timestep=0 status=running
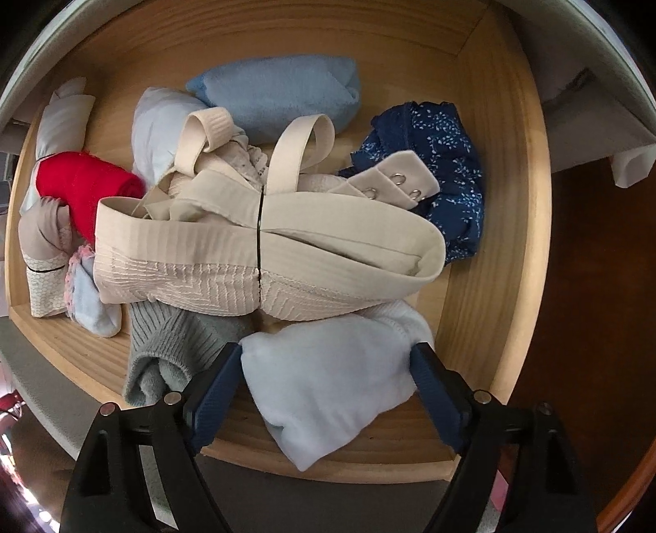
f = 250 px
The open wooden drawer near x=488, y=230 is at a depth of 179 mm.
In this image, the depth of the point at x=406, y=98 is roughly 219 mm.
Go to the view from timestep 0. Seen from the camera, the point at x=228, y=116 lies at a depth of 136 mm.
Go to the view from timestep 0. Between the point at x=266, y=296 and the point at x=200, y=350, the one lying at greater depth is the point at x=200, y=350.
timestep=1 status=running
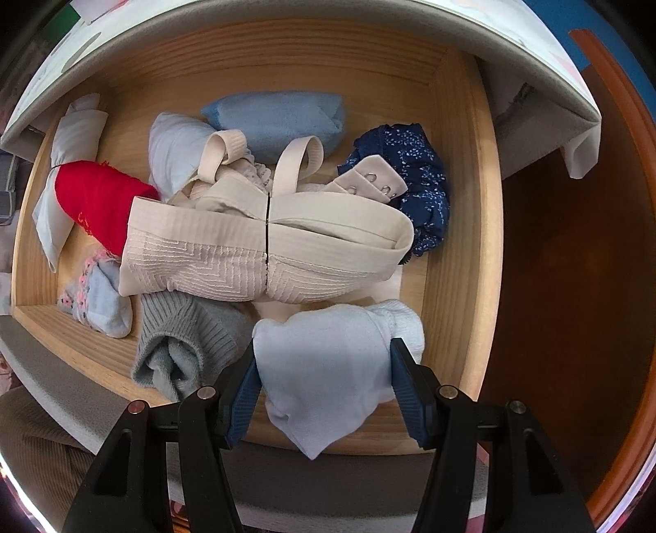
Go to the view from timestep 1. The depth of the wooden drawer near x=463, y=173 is 212 mm.
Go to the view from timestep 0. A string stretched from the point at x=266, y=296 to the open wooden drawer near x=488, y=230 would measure 189 mm.
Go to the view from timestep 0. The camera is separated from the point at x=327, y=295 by 159 mm.
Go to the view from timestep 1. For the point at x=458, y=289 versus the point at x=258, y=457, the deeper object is the point at x=458, y=289.
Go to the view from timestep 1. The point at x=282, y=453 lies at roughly 177 mm from the camera.
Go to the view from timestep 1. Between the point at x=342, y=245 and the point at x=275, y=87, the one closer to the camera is the point at x=342, y=245.
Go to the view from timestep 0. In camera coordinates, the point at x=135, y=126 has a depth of 184 mm.
